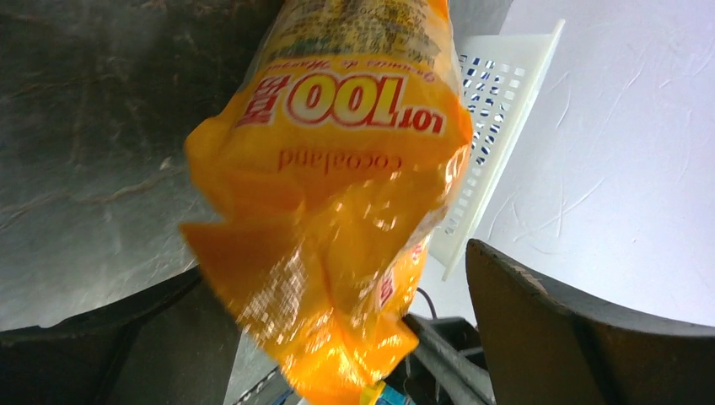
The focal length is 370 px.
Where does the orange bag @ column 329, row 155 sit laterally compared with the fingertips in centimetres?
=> Around 0.6 cm left.
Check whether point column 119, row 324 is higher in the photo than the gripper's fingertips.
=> No.
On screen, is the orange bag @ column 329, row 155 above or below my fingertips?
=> The orange bag @ column 329, row 155 appears above the fingertips in the photo.
